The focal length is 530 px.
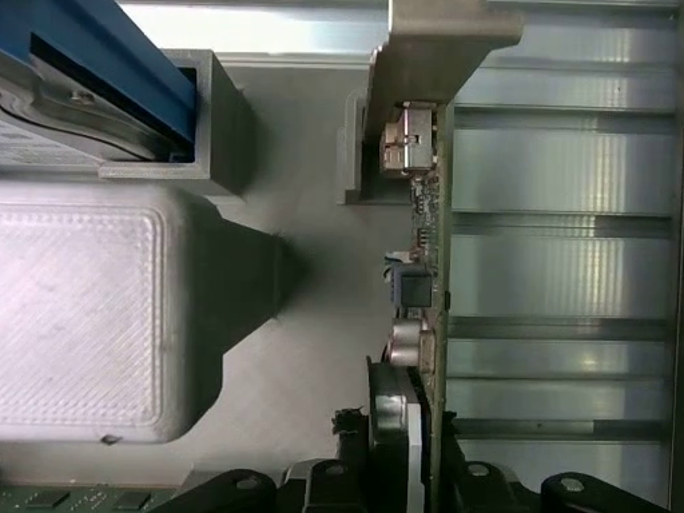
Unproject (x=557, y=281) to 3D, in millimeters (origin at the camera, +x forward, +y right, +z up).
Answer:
(198, 82, -9)

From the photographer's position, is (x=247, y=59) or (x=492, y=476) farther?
(x=247, y=59)

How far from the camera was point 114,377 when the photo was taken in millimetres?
54

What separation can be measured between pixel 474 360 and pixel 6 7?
17.5 centimetres

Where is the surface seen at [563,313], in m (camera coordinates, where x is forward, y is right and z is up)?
(0.198, 0.085, -0.022)

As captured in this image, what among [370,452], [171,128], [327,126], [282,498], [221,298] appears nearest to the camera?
[221,298]

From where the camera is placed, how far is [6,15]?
0.074 metres

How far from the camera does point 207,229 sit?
0.206 feet

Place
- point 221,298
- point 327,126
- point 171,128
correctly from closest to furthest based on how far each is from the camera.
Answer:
point 221,298 → point 171,128 → point 327,126

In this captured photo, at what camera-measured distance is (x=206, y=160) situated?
0.509 feet

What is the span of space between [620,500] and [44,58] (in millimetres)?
127

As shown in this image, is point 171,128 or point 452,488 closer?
point 452,488

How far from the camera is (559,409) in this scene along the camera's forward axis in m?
0.198

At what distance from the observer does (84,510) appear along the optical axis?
17.5 cm

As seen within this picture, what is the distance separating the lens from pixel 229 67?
19.6cm

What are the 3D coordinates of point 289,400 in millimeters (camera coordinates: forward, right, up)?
(196, -20, -54)

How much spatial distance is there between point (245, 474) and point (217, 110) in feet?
0.347

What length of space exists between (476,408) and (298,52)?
5.95 inches

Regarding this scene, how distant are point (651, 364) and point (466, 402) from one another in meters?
0.072

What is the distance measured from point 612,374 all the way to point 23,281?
20.2 cm

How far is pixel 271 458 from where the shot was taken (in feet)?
0.642

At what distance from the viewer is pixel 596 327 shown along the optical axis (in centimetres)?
19.7
